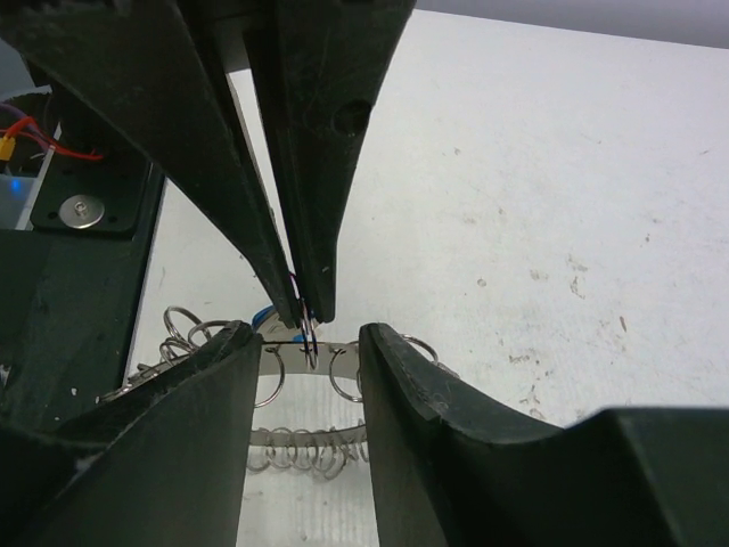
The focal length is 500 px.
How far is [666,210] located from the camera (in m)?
0.469

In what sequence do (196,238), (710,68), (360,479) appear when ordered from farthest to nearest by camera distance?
1. (710,68)
2. (196,238)
3. (360,479)

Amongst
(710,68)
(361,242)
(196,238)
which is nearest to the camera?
(196,238)

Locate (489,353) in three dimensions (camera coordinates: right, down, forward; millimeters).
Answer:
(84, 55, 348)

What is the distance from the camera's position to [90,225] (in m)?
0.326

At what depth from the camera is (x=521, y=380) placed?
34.2cm

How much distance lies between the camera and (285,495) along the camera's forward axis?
0.270 m

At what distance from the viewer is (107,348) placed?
28.9 cm

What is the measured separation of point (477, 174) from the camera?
443 millimetres

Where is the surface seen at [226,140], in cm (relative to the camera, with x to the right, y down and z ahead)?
(-2.6, -2.5, 8.9)

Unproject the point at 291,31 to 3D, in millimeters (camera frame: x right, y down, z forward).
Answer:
(-11, -35, 71)

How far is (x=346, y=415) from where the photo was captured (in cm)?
30.2

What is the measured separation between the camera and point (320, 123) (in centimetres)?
9.3

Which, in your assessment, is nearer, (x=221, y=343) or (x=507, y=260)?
(x=221, y=343)

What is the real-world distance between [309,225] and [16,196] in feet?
1.057

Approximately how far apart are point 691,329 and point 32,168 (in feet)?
1.687

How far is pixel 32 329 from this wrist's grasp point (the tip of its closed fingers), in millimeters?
230

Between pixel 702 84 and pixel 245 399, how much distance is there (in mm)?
683

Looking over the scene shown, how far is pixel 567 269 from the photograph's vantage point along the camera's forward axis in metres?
0.405

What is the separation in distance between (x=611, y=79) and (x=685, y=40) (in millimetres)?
203

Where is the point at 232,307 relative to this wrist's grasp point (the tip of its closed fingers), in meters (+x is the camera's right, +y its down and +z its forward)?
(-0.071, 0.004, 0.175)

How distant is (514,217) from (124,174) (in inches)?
12.27

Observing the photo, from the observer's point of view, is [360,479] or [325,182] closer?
[325,182]

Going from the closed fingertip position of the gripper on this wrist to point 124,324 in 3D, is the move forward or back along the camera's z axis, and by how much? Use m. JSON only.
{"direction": "forward", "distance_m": 0.151}

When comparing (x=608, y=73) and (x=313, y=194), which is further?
(x=608, y=73)

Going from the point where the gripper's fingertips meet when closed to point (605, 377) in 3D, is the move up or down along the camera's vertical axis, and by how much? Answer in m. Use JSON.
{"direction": "down", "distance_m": 0.054}

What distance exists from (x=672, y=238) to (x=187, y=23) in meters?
0.483
